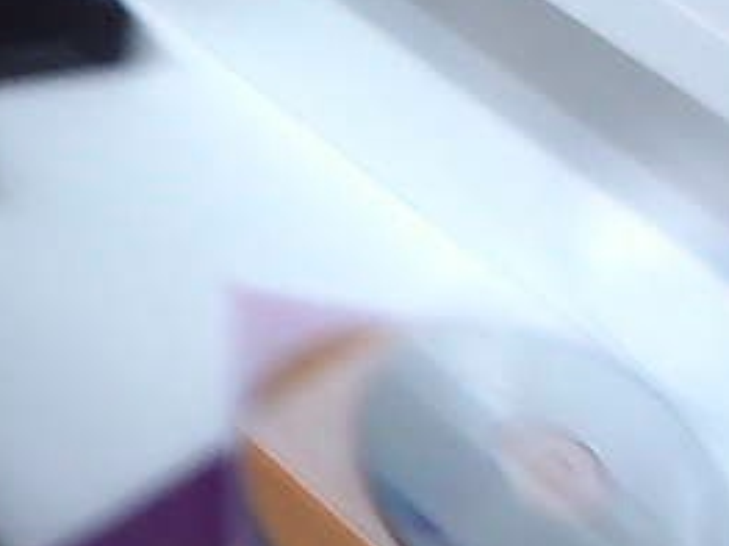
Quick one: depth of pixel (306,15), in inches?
approximately 17.7in
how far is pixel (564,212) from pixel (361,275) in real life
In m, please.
approximately 0.070m
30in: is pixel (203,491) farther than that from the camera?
no
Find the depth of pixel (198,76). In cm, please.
approximately 47.4cm
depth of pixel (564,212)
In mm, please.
approximately 407mm
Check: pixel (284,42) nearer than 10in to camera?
no
